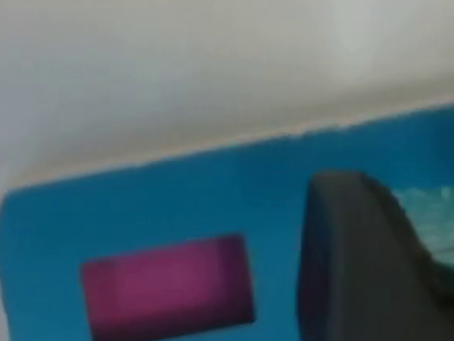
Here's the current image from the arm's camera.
length (the flat magenta rectangle) ... 2.3 cm
